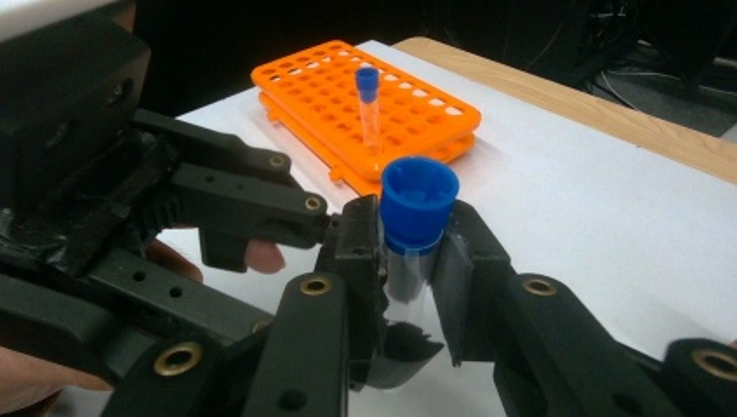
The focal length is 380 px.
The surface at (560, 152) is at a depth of 353 millimetres.
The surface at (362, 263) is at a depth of 73 millimetres.
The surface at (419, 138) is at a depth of 307 millimetres.
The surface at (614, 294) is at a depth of 245 millimetres.
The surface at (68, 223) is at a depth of 99 millimetres.
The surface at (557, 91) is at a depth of 469 millimetres.
